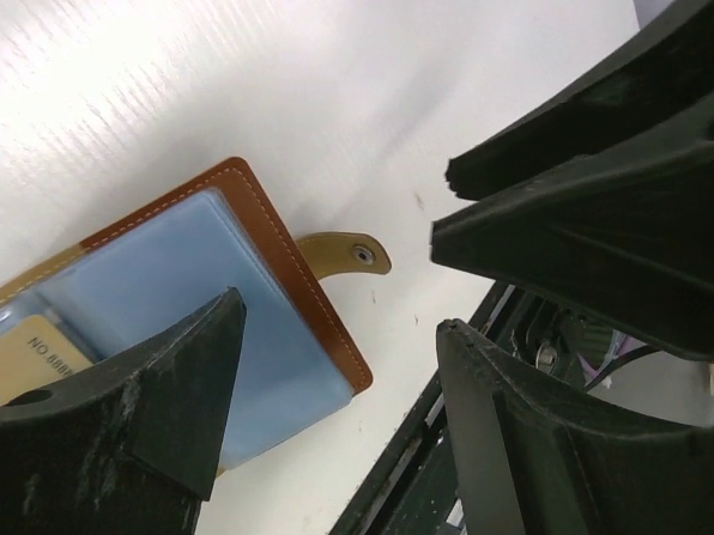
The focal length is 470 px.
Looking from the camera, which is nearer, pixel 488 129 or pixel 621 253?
pixel 621 253

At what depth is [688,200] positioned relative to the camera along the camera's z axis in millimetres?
103

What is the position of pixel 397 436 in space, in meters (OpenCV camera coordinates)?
(0.022, 0.094, 0.259)

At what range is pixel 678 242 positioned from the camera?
0.11 m

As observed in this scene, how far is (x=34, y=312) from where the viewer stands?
0.14 meters

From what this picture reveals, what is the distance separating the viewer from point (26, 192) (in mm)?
145

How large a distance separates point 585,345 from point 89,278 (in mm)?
385

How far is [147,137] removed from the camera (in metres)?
0.17

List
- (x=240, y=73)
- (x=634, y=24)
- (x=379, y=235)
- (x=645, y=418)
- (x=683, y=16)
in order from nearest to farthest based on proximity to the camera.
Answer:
(x=645, y=418) → (x=683, y=16) → (x=240, y=73) → (x=379, y=235) → (x=634, y=24)

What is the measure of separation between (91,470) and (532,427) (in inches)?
2.63

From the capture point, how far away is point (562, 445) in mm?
62

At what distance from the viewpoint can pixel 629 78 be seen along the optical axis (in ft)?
0.41

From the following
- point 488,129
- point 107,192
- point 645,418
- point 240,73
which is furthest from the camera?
point 488,129

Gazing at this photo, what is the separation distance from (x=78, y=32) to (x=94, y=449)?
143 millimetres

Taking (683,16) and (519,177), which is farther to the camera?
(519,177)

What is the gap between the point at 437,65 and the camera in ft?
0.89

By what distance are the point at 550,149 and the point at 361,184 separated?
0.353 feet

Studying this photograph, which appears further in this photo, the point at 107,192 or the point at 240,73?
the point at 240,73

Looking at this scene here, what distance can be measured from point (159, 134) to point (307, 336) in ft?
0.30

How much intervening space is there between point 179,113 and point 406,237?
132mm

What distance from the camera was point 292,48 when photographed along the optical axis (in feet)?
0.68

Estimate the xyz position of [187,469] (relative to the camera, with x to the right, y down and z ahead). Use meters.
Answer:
(-0.038, 0.046, 0.105)

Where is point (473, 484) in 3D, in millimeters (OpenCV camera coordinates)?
(28, 52, 111)
